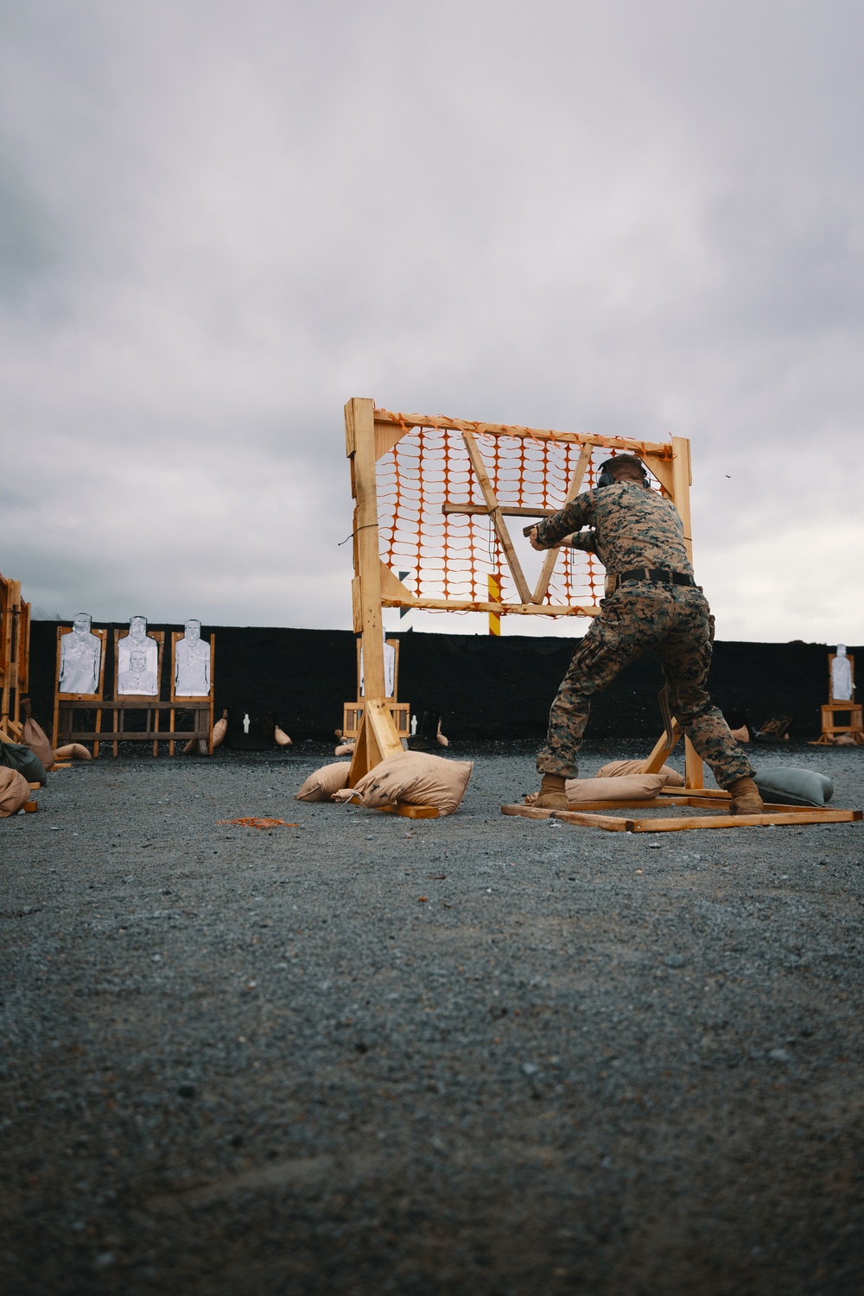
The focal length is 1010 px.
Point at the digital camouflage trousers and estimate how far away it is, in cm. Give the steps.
Location: (680, 669)
Opposite edges: (537, 757), (711, 630)
Apparent span = sqrt((711 - 537)^2 + (757 - 630)^2) = 215 px
True span: about 90.6 cm
Depth = focal length * true span / apparent span = 1010 * 90.6 / 215 = 425.6 cm
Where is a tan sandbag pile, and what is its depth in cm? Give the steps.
Location: (414, 782)
Opposite edges: (336, 797), (469, 778)
Apparent span = sqrt((469 - 336)^2 + (797 - 778)^2) = 134 px
True span: about 60.1 cm
Depth = focal length * true span / apparent span = 1010 * 60.1 / 134 = 453.0 cm
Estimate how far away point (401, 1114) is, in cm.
189.0
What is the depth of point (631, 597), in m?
4.143
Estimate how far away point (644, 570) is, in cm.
420.4
